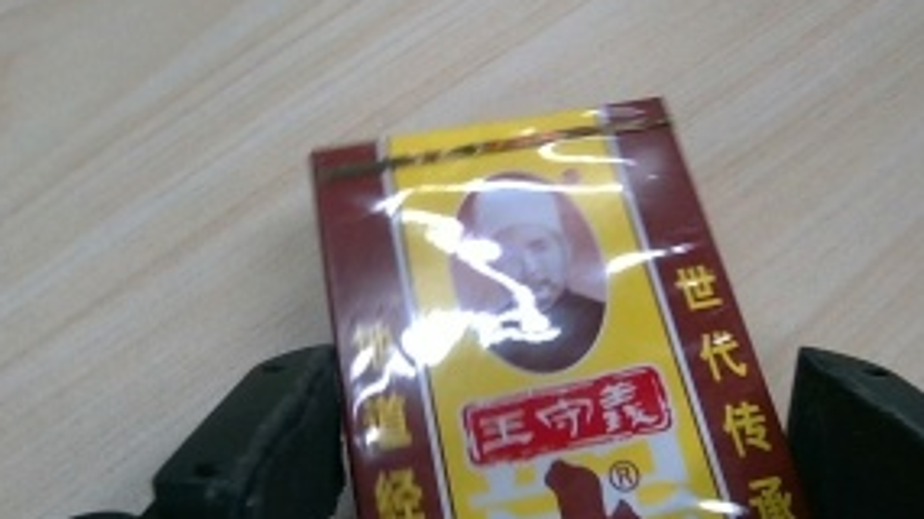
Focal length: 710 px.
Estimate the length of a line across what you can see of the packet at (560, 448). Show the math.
True size ≈ 5.1 cm
Edge pixels: (356, 478), (773, 417)
Size in pixels = √((773 − 356)² + (478 − 417)²) = 421 px
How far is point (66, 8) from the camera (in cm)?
15.2
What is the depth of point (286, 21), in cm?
15.2
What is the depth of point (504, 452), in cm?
9.5
